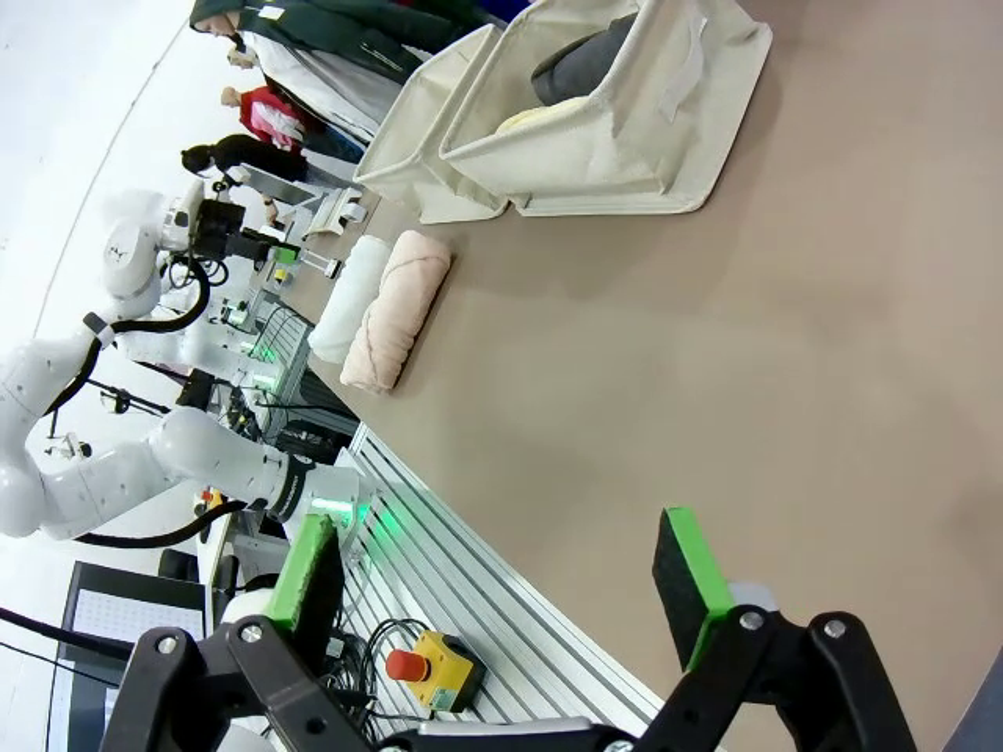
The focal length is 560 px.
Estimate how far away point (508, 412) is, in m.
0.51
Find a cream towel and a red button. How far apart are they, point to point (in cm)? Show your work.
Cream towel: pixel (419, 262), depth ≈ 68.7 cm
Red button: pixel (405, 666), depth ≈ 59.6 cm
Offset in the image plane ≈ 48.5 cm
Depth offset = 68.7 - 59.6 = 9.1 cm
Total distance = sqrt(offset in the image plane^2 + depth offset^2) = sqrt(48.5^2 + 9.1^2) = 49.3 cm
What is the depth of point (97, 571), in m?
1.10
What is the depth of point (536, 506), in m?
0.44
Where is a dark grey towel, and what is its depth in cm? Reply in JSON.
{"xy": [569, 74], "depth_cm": 48.9}
